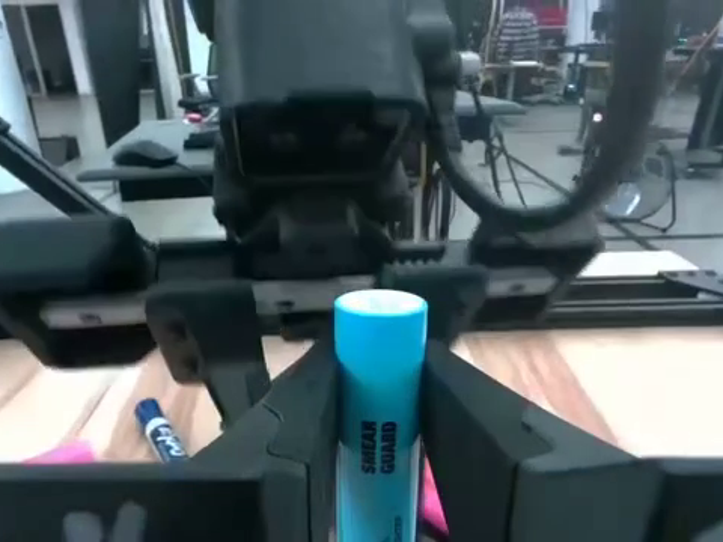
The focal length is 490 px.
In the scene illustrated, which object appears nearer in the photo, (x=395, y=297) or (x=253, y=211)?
(x=395, y=297)

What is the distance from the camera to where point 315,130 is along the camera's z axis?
0.123 metres

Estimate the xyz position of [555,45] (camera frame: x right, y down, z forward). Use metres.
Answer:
(1.545, -1.808, 4.021)

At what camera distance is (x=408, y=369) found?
9.2 centimetres

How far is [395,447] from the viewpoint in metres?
0.094

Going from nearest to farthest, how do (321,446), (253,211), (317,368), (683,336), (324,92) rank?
(321,446) < (317,368) < (324,92) < (253,211) < (683,336)

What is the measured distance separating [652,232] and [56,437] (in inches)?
130.32

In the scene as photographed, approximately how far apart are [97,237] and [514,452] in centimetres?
12.0

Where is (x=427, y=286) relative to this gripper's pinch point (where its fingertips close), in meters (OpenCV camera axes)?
(0.015, -0.015, 0.029)

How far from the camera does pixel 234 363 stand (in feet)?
0.435

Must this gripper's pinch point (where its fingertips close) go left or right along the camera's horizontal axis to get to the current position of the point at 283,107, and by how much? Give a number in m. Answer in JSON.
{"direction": "left", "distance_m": 0.022}

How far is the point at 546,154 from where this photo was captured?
12.250 ft

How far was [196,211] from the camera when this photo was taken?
84.2 centimetres

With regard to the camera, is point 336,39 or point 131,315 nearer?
point 336,39

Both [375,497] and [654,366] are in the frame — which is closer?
[375,497]

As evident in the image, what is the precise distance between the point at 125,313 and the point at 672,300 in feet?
1.698

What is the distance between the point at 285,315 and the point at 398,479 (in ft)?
0.244

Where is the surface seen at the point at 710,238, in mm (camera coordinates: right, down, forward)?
(1999, -186, 2923)

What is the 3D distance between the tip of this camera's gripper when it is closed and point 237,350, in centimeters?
4.4

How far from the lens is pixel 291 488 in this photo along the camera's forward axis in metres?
0.049

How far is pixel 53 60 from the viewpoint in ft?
13.530

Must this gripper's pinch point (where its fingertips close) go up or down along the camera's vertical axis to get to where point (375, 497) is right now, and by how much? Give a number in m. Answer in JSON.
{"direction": "down", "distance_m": 0.026}

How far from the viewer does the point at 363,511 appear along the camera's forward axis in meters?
0.099

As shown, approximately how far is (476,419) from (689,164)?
4.681m

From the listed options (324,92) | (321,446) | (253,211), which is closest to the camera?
(321,446)

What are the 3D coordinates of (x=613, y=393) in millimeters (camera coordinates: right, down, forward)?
(197, 97, 394)
